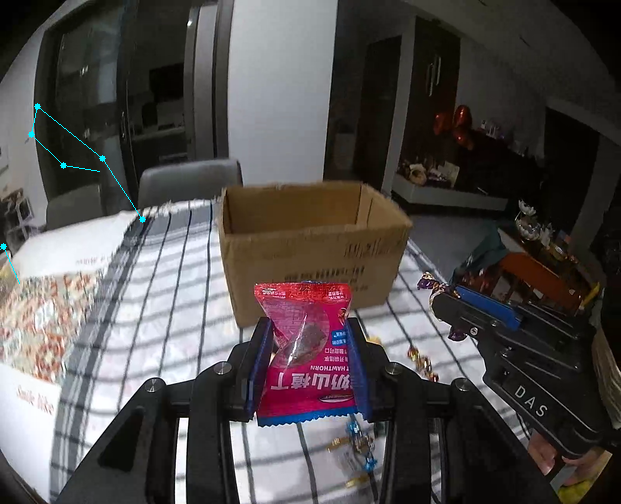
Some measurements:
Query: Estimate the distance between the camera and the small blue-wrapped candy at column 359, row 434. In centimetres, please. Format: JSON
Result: {"answer_cm": 20.4}
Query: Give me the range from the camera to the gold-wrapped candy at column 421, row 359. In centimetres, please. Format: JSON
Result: {"answer_cm": 27.7}
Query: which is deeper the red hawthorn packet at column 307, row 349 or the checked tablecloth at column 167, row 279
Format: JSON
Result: {"answer": "checked tablecloth"}
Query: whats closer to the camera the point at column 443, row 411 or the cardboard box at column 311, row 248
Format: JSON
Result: {"answer": "point at column 443, row 411"}
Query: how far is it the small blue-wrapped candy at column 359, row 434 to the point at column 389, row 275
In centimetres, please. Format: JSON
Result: {"answer_cm": 21.6}
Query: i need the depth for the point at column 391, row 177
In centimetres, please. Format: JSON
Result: {"answer_cm": 253.6}
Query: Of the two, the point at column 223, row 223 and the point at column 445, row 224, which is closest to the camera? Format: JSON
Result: {"answer": "point at column 223, row 223"}
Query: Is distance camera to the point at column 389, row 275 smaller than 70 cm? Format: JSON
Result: {"answer": true}
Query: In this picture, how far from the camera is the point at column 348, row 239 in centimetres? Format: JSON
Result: {"answer_cm": 26.5}
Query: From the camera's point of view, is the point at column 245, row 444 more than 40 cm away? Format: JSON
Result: {"answer": false}
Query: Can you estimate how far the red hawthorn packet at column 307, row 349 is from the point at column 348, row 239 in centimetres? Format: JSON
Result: {"answer_cm": 17.8}
